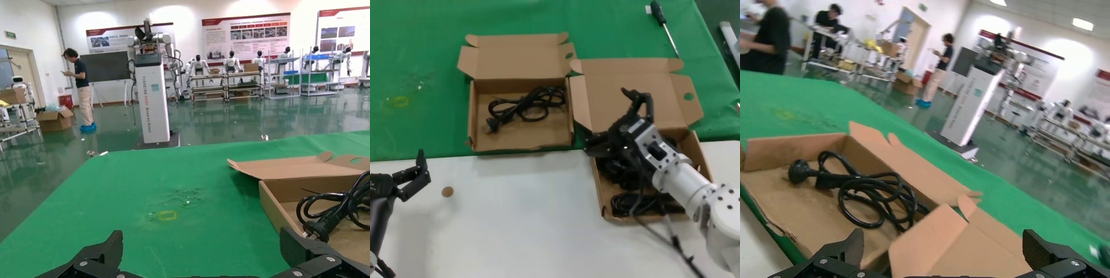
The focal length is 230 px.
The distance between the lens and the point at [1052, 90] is 6.04 m.
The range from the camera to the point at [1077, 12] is 5.61 m.
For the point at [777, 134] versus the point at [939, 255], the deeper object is the point at [777, 134].
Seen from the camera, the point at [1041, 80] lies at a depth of 6.11 m.
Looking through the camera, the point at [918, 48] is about 6.61 m away.
